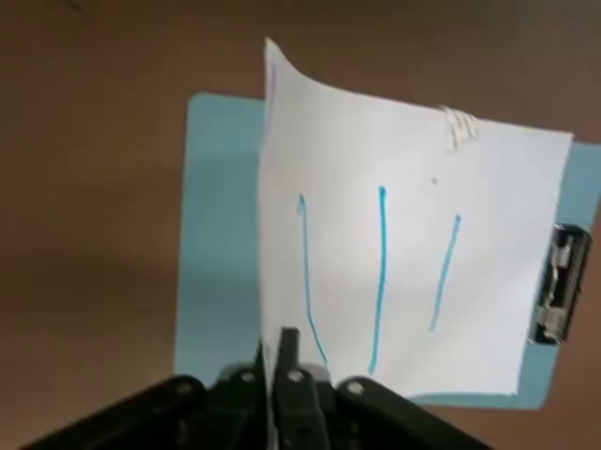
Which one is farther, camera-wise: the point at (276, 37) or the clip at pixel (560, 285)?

the clip at pixel (560, 285)

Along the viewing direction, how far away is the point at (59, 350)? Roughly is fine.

0.27 meters

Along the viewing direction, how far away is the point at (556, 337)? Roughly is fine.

0.30 meters

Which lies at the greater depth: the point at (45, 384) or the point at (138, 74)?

the point at (45, 384)

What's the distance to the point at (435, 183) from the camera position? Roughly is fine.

0.26 meters

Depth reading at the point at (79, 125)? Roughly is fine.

0.24 meters

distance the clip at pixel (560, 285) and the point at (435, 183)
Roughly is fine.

0.14 meters

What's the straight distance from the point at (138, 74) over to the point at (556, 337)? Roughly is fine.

0.37 meters

